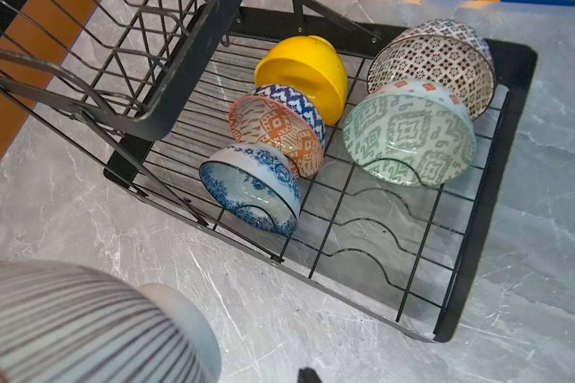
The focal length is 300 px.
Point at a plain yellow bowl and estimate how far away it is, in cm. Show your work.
Location: (303, 65)
Edges: (269, 51), (346, 93)
Size in the image = √((346 − 269)² + (93 − 51)²) = 88 px
Real size ≈ 9.1 cm
Distance from the camera = focal length × real size / size in the image = 300 × 9.1 / 88 = 31.0 cm
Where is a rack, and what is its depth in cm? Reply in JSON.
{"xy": [384, 245], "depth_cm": 32.9}
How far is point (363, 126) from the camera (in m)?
0.34
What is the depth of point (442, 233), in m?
0.31
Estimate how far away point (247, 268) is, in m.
0.37
